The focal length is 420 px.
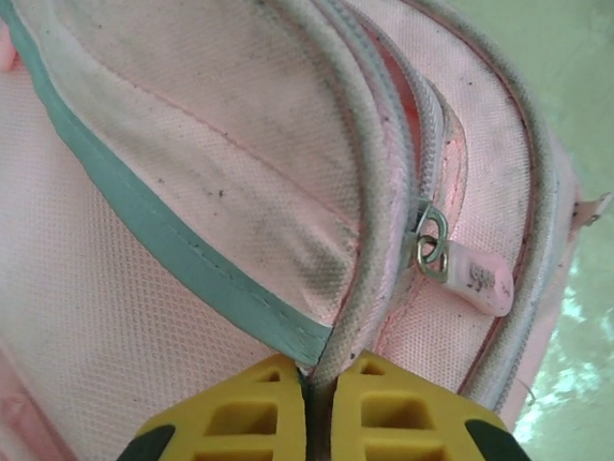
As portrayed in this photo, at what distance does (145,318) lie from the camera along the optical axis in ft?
0.310

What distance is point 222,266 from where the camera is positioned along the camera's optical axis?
0.081 meters

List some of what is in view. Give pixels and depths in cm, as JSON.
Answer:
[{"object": "student bag", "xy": [189, 179], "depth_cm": 8.4}]

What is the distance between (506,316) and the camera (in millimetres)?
96

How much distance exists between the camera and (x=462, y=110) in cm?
10.7

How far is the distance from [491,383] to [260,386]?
0.173ft

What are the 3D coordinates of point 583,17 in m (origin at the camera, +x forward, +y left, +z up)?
(0.275, -0.188, 0.145)

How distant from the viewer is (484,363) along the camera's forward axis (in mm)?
94

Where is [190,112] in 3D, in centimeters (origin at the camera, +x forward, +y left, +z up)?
(8.7, 2.4, 2.5)

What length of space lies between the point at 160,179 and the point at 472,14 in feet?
0.918

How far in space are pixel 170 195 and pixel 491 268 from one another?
0.230 ft

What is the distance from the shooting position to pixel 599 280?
21.4cm

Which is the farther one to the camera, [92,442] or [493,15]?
[493,15]

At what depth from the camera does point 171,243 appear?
8.5 centimetres

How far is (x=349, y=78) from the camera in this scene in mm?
73

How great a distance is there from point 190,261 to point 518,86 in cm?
9.6

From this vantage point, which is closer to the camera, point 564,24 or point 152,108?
point 152,108

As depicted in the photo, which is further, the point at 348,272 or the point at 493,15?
the point at 493,15
